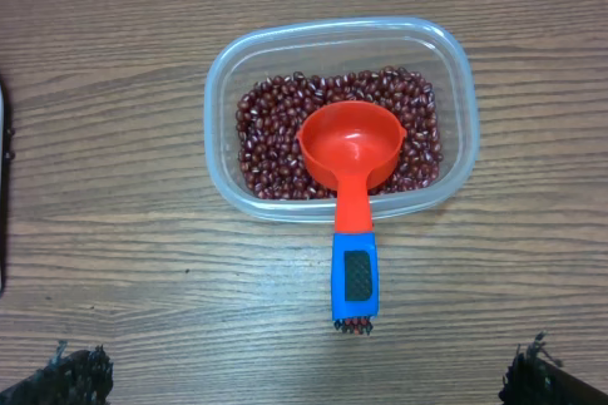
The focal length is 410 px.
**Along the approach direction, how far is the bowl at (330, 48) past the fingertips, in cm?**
20.7 cm from the fingertips.

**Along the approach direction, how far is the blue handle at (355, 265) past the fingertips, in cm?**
10.4 cm from the fingertips.

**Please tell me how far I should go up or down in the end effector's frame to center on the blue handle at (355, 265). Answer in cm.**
You'd move 3.1 cm down.

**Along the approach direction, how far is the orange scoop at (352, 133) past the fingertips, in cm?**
21.2 cm from the fingertips.

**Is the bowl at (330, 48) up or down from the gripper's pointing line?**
It's up.

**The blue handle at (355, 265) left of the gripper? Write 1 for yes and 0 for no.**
0

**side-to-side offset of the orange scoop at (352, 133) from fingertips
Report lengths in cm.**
Should be 2.7 cm right.

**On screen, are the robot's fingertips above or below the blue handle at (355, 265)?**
The robot's fingertips appear below the blue handle at (355, 265) in the 2D image.

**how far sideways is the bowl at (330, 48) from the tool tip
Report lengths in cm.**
Roughly 1.1 cm right.

